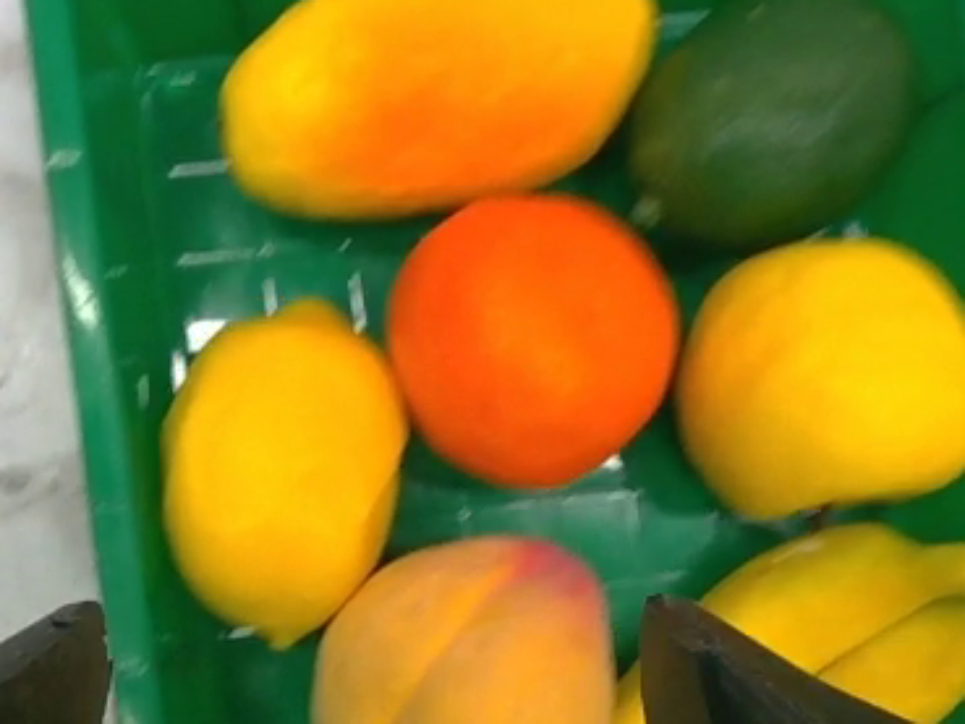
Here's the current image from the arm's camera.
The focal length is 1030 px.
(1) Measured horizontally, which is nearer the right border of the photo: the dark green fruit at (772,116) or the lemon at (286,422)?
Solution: The dark green fruit.
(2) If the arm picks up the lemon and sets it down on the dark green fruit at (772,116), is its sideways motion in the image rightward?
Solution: Yes.
